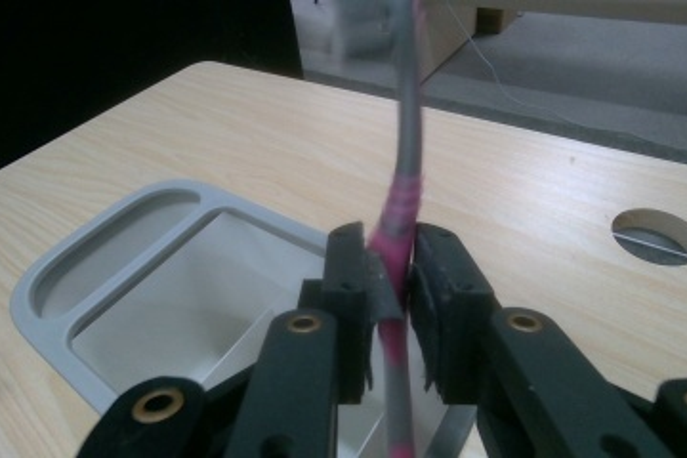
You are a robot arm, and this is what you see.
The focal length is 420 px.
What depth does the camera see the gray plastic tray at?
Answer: 159 millimetres
